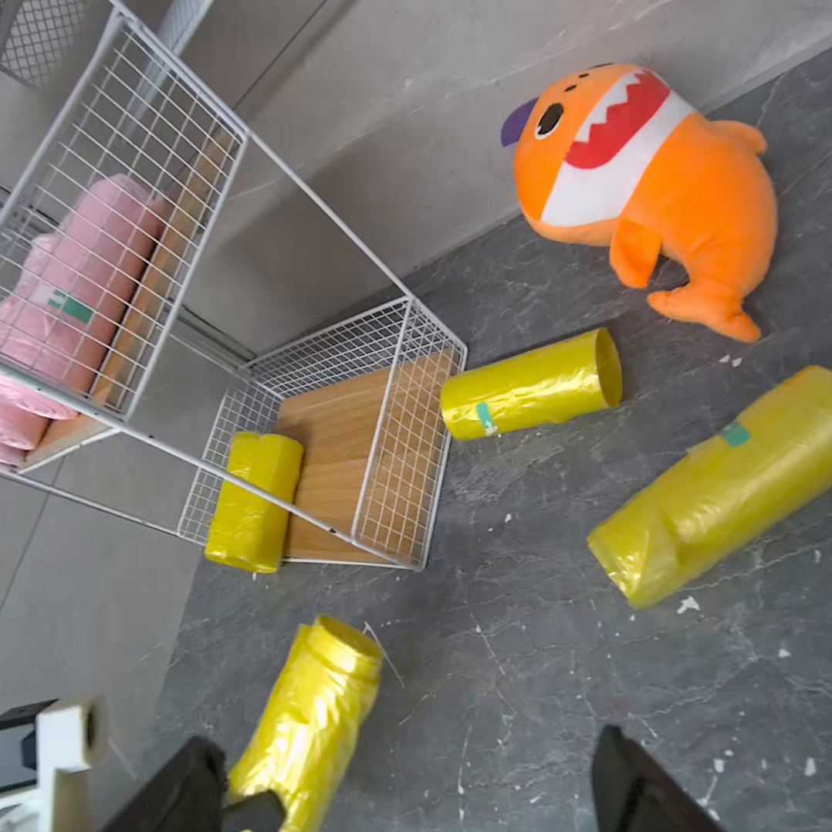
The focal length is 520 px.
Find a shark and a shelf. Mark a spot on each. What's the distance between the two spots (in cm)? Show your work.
Shark: at (696, 201), depth ≈ 31.4 cm
Shelf: at (410, 448), depth ≈ 46.8 cm
Offset across the image ≈ 22.2 cm
Depth offset = 46.8 − 31.4 = 15.4 cm
Total distance = √(offset across the image² + depth offset²) = √(22.2² + 15.4²) = 27.0 cm
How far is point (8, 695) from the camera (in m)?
0.59
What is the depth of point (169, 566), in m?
0.74
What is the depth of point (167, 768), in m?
0.08
